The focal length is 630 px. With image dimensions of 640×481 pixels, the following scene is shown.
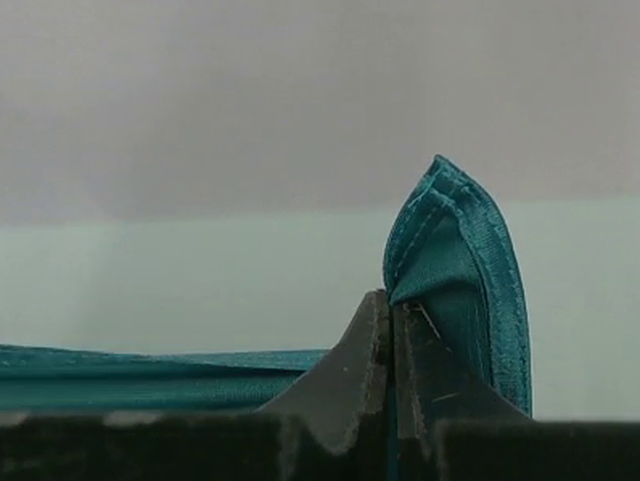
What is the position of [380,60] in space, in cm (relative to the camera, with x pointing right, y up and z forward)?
(5.2, 15.3, 53.1)

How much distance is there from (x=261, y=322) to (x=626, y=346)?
365 millimetres

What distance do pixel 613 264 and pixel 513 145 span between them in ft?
0.55

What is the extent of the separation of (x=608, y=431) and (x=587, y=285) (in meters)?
0.63

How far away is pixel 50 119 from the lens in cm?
63.8

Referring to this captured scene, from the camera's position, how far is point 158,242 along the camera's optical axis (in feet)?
2.53

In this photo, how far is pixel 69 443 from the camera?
36 mm

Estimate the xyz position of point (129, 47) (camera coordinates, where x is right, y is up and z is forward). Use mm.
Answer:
(-160, 164, 556)

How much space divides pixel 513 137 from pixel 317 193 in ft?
0.71

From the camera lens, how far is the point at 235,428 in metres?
0.04

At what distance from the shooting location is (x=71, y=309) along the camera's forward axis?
29.40 inches

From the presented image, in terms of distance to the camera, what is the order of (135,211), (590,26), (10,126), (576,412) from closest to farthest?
(590,26) → (576,412) → (10,126) → (135,211)

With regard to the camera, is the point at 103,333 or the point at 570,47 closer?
the point at 570,47

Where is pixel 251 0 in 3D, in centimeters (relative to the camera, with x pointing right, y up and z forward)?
(-5.3, 18.8, 50.2)

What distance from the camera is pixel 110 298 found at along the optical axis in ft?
2.44

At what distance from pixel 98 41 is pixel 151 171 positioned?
0.523ft

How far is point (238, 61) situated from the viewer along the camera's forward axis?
1.813 ft

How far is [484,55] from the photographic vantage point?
1.683 feet

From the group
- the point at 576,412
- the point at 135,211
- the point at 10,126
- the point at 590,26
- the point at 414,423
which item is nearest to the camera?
the point at 414,423

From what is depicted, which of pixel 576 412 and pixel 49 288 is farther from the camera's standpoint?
pixel 49 288

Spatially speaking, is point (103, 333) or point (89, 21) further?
point (103, 333)

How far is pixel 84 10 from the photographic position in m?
0.53

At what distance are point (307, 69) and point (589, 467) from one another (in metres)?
0.54
